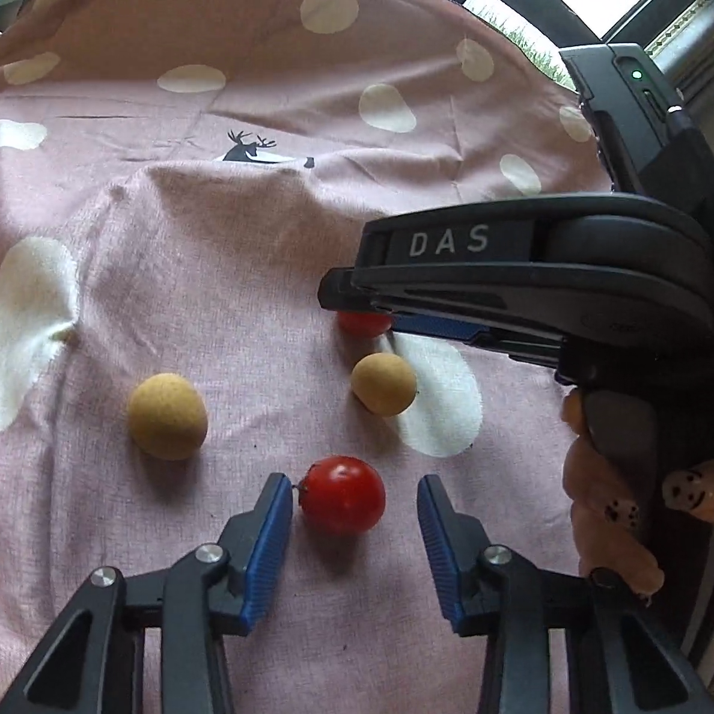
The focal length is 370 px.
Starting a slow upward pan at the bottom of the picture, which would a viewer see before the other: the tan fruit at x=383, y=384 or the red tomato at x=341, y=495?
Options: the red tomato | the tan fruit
the red tomato
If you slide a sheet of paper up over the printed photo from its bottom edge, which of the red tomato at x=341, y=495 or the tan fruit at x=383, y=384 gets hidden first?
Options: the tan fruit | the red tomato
the red tomato
